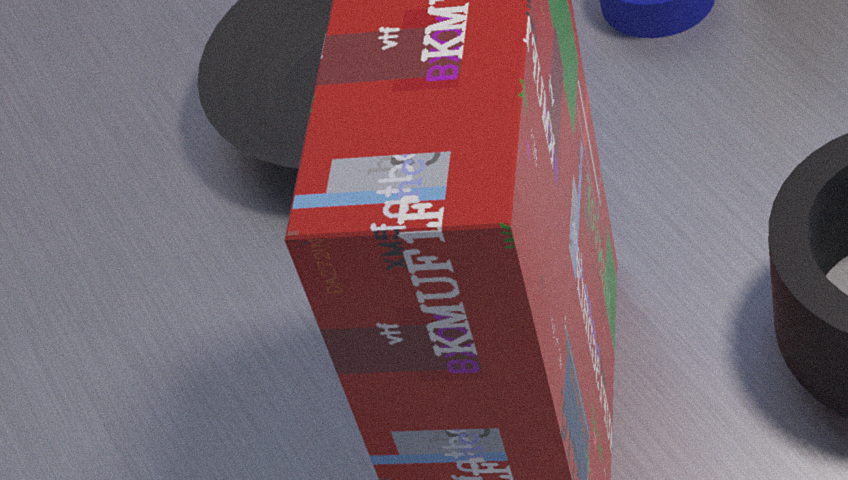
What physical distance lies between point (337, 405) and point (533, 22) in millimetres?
213

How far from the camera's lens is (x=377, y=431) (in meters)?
0.469

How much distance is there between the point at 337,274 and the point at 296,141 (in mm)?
294

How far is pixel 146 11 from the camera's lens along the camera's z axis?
0.796 metres

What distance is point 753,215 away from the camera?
640 millimetres

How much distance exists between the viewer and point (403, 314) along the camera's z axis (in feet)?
1.404

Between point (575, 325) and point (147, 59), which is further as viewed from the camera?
point (147, 59)

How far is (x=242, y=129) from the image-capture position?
0.700 meters

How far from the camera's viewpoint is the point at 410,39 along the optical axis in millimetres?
448

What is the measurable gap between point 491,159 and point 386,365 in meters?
0.067

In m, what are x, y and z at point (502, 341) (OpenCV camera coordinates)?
(0.020, 0.026, 0.432)

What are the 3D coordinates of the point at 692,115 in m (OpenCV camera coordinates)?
(0.108, -0.050, 0.680)

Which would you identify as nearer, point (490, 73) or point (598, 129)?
point (490, 73)

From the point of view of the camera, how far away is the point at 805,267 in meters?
0.557

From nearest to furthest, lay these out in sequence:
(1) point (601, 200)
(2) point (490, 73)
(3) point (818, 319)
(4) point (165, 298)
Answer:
(2) point (490, 73) → (3) point (818, 319) → (1) point (601, 200) → (4) point (165, 298)

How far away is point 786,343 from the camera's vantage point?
1.905ft

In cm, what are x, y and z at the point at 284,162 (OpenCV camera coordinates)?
(-5.6, -3.1, 67.3)

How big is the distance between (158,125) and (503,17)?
32.5 centimetres

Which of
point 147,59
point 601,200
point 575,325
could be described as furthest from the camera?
point 147,59

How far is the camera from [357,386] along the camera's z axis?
45.4 centimetres

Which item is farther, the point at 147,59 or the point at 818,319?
the point at 147,59

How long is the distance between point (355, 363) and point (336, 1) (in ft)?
0.330

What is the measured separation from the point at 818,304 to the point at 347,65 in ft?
0.626
